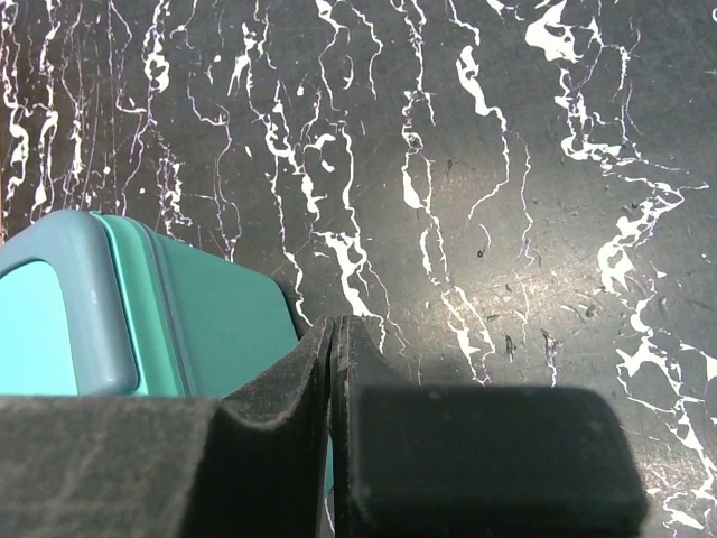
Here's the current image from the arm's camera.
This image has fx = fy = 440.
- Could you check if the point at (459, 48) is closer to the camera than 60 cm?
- Yes
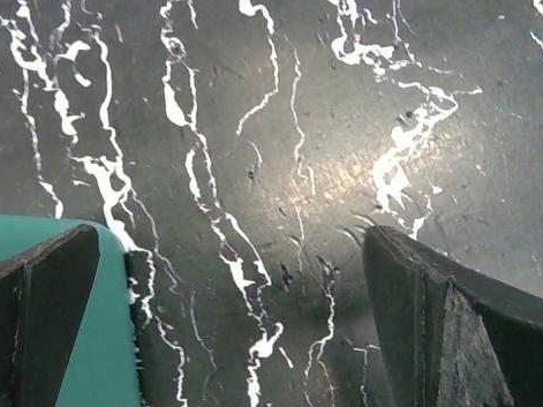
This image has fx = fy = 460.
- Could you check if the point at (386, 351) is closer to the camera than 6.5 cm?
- No
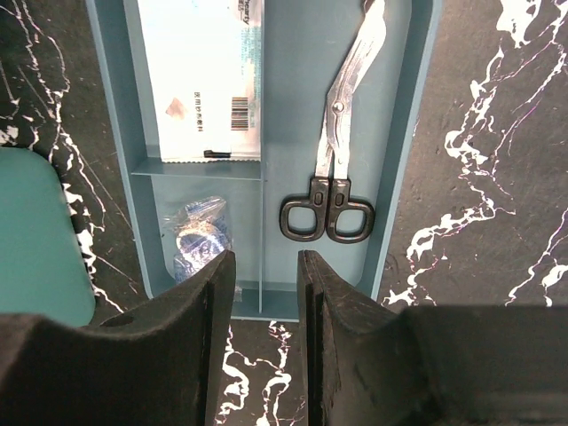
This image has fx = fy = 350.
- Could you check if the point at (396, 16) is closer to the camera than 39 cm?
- Yes
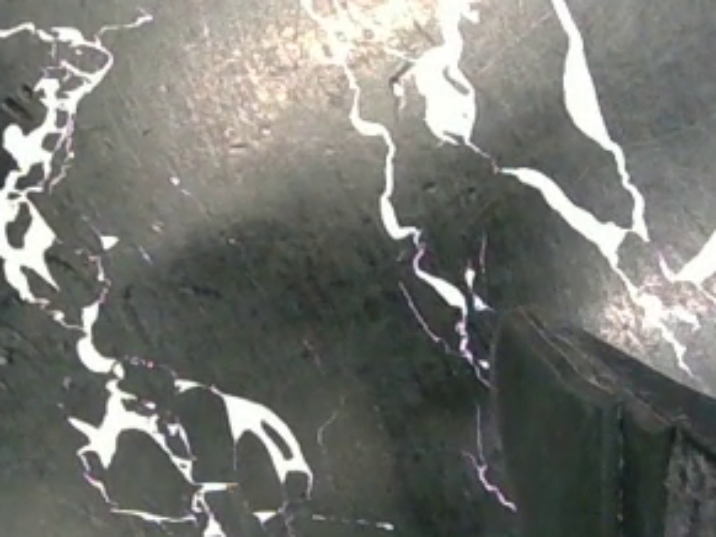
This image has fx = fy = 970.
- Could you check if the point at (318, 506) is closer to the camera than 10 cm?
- No
